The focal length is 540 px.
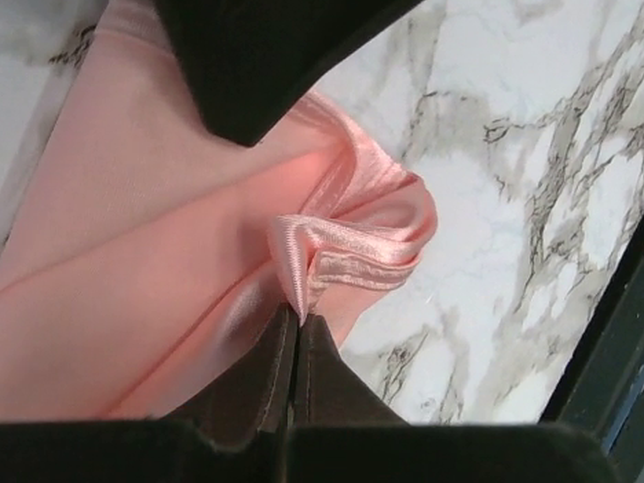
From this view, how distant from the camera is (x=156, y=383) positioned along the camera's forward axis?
0.468ft

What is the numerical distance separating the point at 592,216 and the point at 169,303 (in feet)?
0.643

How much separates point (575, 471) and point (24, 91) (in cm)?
12.4

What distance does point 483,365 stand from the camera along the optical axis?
228mm

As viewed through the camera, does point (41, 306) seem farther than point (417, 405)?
No

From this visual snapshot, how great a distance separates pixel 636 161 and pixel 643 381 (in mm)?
142

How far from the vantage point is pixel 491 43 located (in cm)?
18.5

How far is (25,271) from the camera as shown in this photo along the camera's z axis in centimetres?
12.3

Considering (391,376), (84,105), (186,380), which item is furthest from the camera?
(391,376)

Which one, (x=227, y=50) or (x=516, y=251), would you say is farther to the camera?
(x=516, y=251)

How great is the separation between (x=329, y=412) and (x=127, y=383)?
0.081m

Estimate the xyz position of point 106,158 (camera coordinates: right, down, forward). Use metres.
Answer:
(-0.050, -0.019, 0.125)

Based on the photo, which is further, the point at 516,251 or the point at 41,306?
the point at 516,251

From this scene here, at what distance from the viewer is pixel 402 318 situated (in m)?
0.194

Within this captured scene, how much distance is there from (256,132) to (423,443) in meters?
0.099

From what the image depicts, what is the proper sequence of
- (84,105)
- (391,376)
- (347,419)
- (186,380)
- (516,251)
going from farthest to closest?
(516,251) > (391,376) > (186,380) > (84,105) > (347,419)

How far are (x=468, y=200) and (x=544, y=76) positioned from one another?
0.186 ft

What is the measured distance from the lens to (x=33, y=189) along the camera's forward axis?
0.395ft

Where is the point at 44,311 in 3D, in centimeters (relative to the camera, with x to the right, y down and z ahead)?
(-6.5, 1.7, 12.7)

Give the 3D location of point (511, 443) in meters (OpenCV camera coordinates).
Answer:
(0.011, 0.012, 0.032)

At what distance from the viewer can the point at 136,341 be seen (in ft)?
0.459

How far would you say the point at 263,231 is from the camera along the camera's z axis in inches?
5.89

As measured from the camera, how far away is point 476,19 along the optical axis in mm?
179
